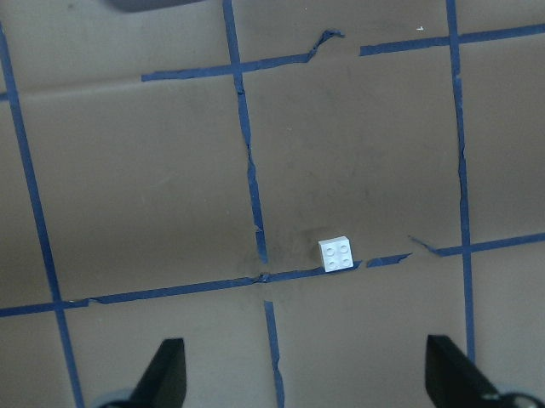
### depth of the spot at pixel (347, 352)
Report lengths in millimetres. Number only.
473

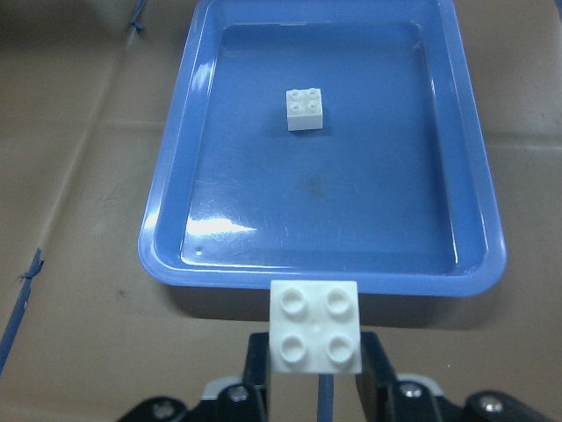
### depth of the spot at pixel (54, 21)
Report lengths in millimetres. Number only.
488

